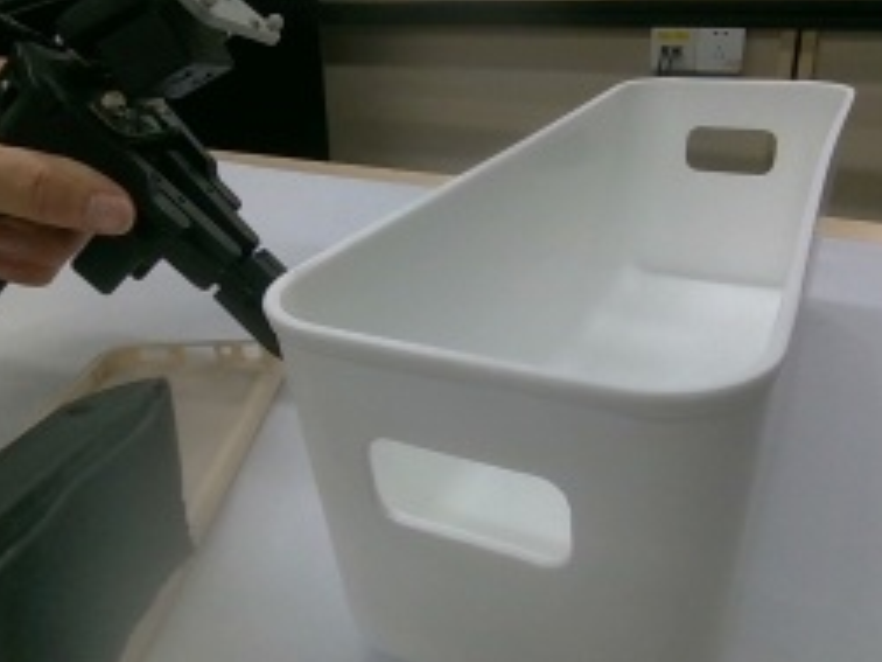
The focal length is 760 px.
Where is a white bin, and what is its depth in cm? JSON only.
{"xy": [533, 338], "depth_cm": 29.2}
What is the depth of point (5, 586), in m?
0.058
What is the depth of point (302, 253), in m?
0.449
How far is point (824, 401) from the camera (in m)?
0.288
